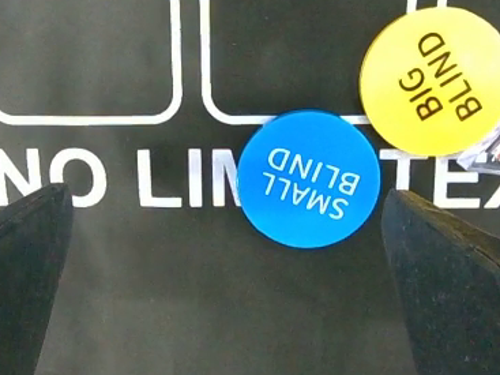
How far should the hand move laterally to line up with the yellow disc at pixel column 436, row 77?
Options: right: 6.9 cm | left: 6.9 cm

right: 6.9 cm

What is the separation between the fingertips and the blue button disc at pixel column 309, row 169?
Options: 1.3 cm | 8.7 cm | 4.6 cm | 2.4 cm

4.6 cm

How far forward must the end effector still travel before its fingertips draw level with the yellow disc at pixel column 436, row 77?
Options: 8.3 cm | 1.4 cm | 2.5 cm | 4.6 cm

4.6 cm

